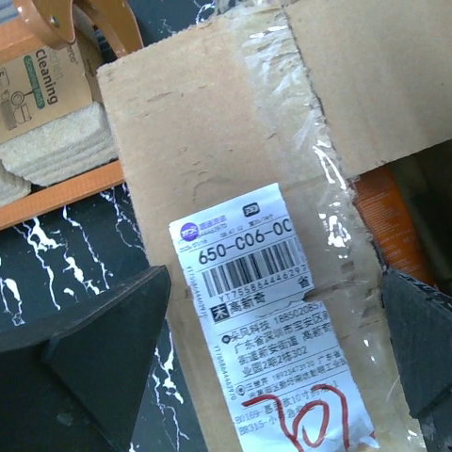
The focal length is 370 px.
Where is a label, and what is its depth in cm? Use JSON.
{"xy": [292, 395], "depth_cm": 13.7}
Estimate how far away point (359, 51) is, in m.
0.153
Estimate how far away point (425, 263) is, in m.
0.287
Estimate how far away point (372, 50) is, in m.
0.153
